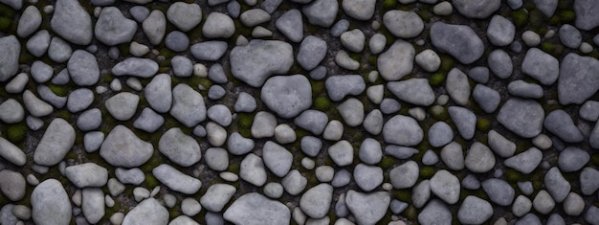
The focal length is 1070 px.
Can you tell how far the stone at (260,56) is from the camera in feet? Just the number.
4.6

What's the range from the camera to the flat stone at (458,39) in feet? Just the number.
4.6

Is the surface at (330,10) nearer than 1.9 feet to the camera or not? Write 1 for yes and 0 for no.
0

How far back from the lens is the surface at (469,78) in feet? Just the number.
4.6

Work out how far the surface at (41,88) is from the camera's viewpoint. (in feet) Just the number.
4.6

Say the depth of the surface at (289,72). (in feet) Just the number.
4.6

